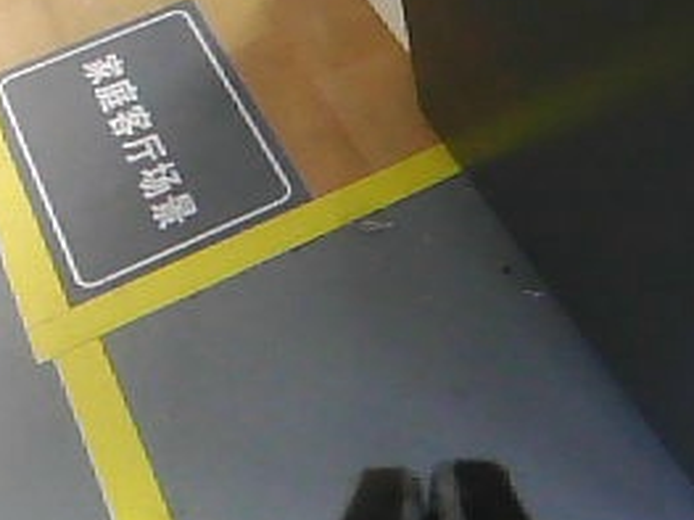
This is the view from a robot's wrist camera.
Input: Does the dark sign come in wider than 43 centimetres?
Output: no
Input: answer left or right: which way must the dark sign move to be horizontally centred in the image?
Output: right
